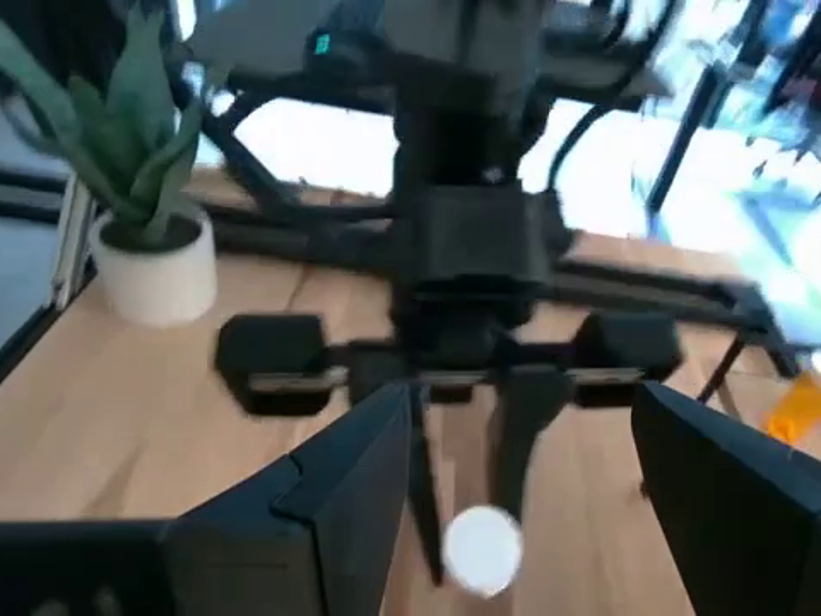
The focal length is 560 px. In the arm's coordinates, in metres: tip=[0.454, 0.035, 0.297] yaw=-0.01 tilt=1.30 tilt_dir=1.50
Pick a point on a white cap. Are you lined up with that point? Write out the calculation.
White cap: pixel (484, 541)
Where the gripper would land if lowered straight down: below the image
Error right in the image ~ 0.010 m
Error up in the image ~ 0.026 m
Image right, in the arm's axes = (cos(yaw), sin(yaw)) = (cos(-0.01), sin(-0.01)) = (1.000, -0.010)
Image up, in the arm's axes = (-sin(yaw), cos(yaw)) = (0.010, 1.000)
Move = error right * image right + error up * image up = 0.010 * (1.000, -0.010) + 0.026 * (0.010, 1.000) = (0.010, 0.026) m
Goal = tip + move = (0.454, 0.035) + (0.010, 0.026) = (0.464, 0.061) m
Distance to move = sqrt(0.010**2 + 0.026**2) = 0.028 m
Lined up (within 0.02 m)? 0.028 >= 0.02, so no
